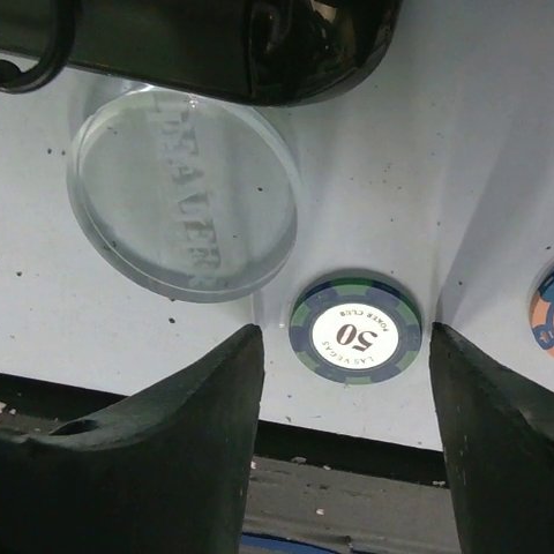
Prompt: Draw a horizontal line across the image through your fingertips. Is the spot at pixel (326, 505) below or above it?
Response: In the image, the spot at pixel (326, 505) is below the fingertips.

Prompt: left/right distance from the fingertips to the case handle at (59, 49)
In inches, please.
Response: It comes to 2 in left.

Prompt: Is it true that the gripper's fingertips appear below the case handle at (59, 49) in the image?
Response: Yes.

